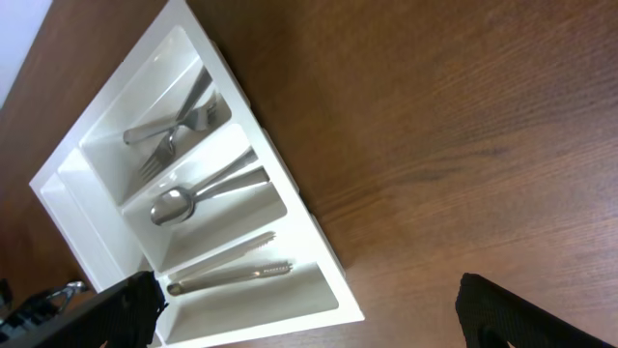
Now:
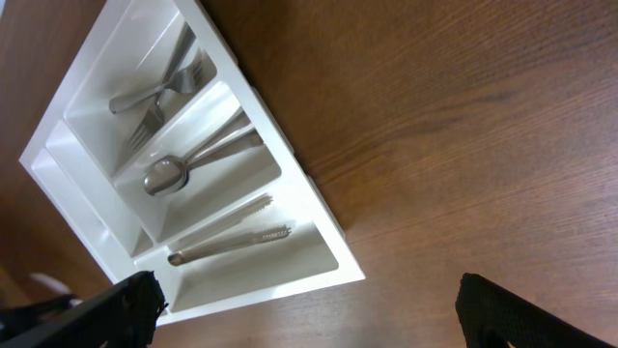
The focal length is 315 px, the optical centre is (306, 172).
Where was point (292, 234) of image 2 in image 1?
[293, 270]
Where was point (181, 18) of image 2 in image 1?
[199, 63]
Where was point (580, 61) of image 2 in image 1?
[567, 125]
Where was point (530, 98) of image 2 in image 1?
[523, 154]
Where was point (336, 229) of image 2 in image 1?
[337, 267]
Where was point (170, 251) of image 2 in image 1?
[170, 281]
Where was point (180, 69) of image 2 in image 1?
[195, 107]
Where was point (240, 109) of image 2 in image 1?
[250, 148]
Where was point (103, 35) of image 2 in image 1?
[127, 75]
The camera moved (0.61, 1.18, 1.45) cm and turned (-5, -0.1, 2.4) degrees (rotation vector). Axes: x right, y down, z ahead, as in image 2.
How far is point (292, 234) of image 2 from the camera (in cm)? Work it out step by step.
Match in image 1: (293, 270)
Lens distortion: small
With the camera's turn undone = (293, 270) rotated by (5, 0.1, -2.4) degrees = (297, 241)
Disparity in y = 241 - 234 = 7 px, too small to triangulate
Estimated depth ≈ 35.7 cm
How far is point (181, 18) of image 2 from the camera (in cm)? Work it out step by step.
Match in image 1: (199, 63)
Lens distortion: small
With the camera's turn undone = (199, 63) rotated by (5, 0.1, -2.4) degrees = (191, 36)
Disparity in y = 36 - 18 = 18 px
Pixels from centre = 36 - 172 = -136 px
Depth = (focal length × move down - pixels from centre × move ahead) / disparity = (315 × 1.18 - (-136) × 1.45) / 18 = (371.7 - (-197.2)) / 18 = 568.9 / 18 = 31.6 cm
